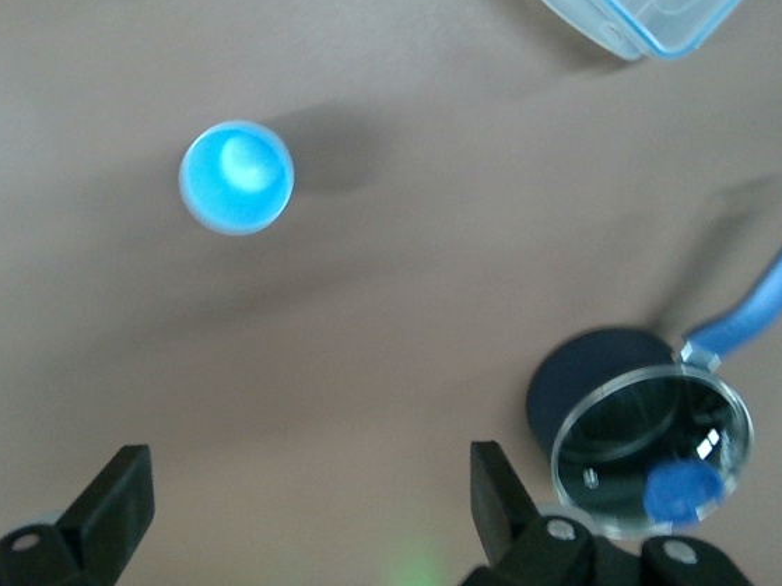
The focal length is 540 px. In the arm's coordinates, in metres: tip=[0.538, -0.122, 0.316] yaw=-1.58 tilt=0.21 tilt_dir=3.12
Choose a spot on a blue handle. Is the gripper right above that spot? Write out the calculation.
Blue handle: at (746, 316)
Where the gripper would land: (333, 203)
Gap right in the image ≈ 0.314 m
Gap up in the image ≈ -0.069 m
Image right, in the arm's axes = (cos(yaw), sin(yaw)) = (cos(-1.58), sin(-1.58)) = (-0.009, -1.000)
Image up, in the arm's axes = (-sin(yaw), cos(yaw)) = (1.000, -0.009)
Move = gap right × image right + gap up × image up = 0.314 × (-0.009, -1.000) + (-0.069) × (1.000, -0.009) = (-0.072, -0.313) m
Goal = tip + move = (0.538, -0.122) + (-0.072, -0.313) = (0.466, -0.435) m
Length of the move = √((-0.072)² + (-0.313)²) = 0.321 m
Lined up (within 0.02 m)? 0.321 ≥ 0.02, so no
